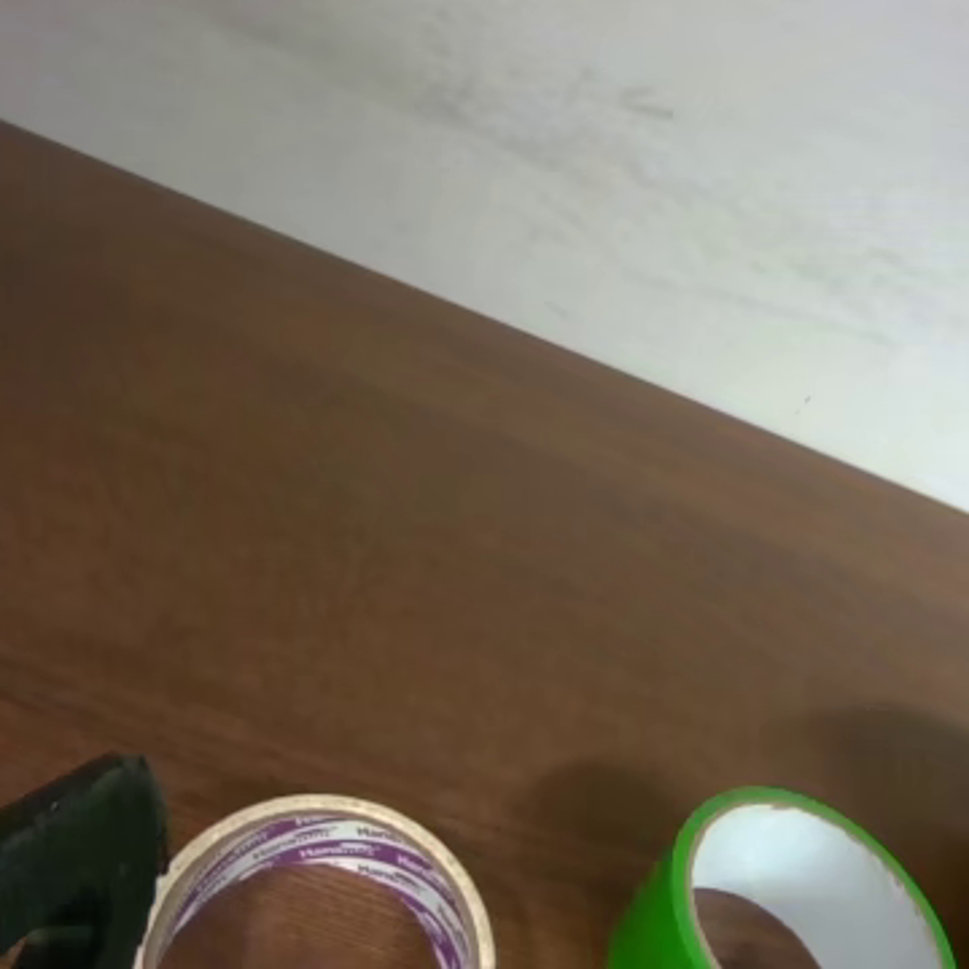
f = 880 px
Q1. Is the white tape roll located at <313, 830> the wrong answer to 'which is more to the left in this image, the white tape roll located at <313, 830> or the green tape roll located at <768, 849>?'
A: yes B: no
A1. B

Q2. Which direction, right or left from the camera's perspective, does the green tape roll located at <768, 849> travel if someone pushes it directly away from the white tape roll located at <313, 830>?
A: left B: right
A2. B

